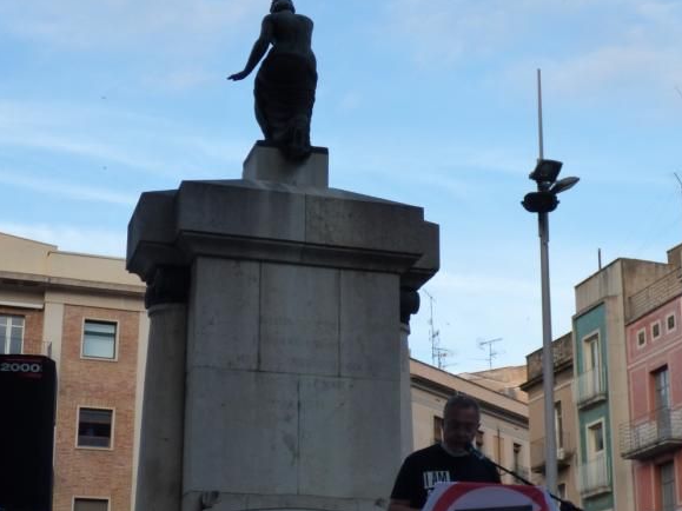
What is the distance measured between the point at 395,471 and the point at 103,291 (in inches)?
1718

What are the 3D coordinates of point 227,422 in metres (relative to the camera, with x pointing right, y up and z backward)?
(-0.77, -1.14, -9.47)

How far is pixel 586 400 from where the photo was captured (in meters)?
48.1

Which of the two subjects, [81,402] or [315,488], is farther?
[81,402]

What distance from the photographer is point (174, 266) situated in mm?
10132

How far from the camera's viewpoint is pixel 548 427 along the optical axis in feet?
85.7

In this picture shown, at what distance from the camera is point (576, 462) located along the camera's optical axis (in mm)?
48858

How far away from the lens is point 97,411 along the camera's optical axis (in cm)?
5135

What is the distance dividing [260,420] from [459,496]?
3.86 metres

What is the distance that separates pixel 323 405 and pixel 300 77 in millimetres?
2796

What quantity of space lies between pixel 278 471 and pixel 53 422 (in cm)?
224

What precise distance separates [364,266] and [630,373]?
123 feet

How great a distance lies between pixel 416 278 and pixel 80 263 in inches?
1703

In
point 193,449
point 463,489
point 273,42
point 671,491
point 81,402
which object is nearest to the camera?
point 463,489

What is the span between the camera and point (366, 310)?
33.0 feet

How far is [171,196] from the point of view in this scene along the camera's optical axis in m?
10.3

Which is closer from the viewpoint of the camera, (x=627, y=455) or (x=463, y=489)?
(x=463, y=489)

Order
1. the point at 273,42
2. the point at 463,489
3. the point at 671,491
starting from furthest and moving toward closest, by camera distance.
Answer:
the point at 671,491 → the point at 273,42 → the point at 463,489

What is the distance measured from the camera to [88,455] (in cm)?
5051

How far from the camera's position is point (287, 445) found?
9.52 metres

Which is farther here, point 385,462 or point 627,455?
point 627,455

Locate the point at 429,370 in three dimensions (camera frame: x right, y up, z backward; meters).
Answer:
(4.12, -5.36, -64.56)

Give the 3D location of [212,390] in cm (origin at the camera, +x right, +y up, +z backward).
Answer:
(-88, -92, -950)
